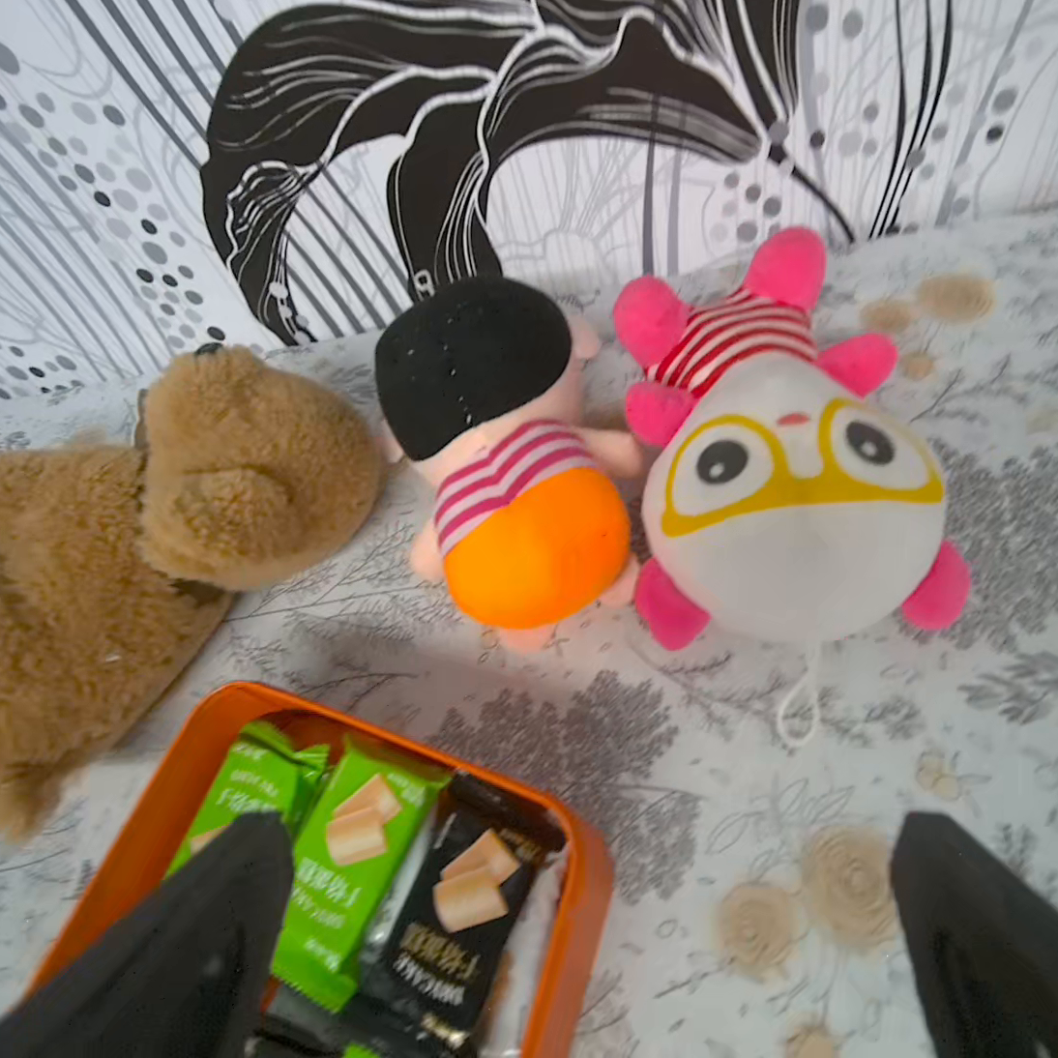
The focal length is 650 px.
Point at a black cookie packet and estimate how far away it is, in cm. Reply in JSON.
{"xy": [429, 975], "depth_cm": 23.8}
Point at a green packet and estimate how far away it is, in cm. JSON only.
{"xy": [378, 798], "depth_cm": 26.6}
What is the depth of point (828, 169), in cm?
40.1
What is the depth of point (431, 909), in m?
0.247
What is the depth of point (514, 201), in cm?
42.1
